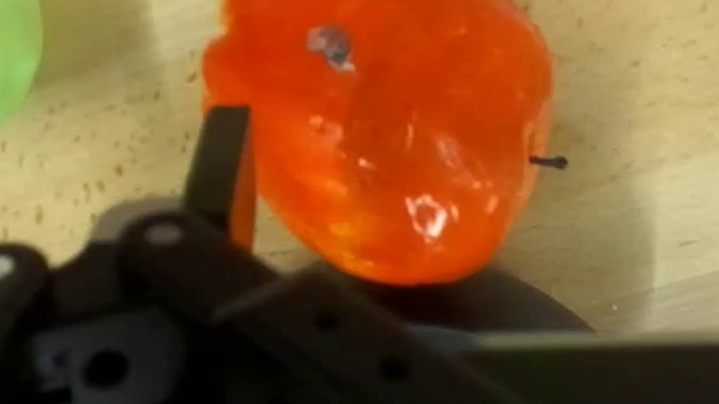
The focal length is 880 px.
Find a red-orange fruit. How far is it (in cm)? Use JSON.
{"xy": [382, 116], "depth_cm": 18.1}
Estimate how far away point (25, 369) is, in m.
0.099
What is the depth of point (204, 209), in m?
0.124
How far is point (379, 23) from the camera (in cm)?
18.7
